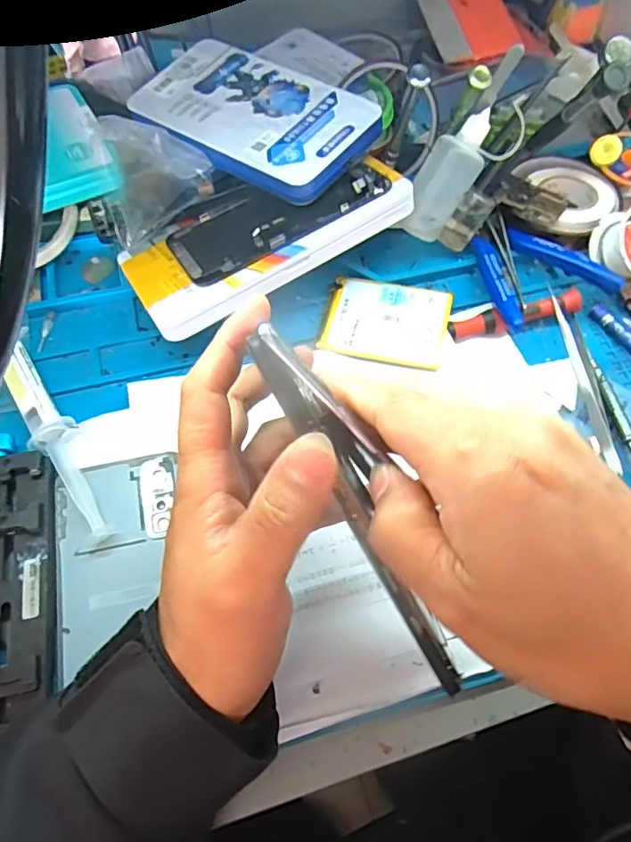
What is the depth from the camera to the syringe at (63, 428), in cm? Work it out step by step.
Opposite edges: (7, 369), (114, 535)
True size across the view ≈ 11.6 cm
Size in the image = √((114 - 7)² + (535 - 369)²) = 197 px
Focal length ≈ 560 px
Distance = focal length × true size / size in the image = 560 × 11.6 / 197 = 33.0 cm
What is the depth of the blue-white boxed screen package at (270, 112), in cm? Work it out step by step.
Opposite edges: (160, 71), (353, 162)
True size across the view ≈ 14.8 cm
Size in the image = √((353 - 160)² + (162 - 71)²) = 213 px
Distance = focal length × true size / size in the image = 560 × 14.8 / 213 = 38.9 cm
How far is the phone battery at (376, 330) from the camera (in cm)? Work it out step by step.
Opposite edges: (326, 313), (448, 335)
True size across the view ≈ 8.3 cm
Size in the image = √((448 - 326)² + (335 - 313)²) = 124 px
Distance = focal length × true size / size in the image = 560 × 8.3 / 124 = 37.5 cm
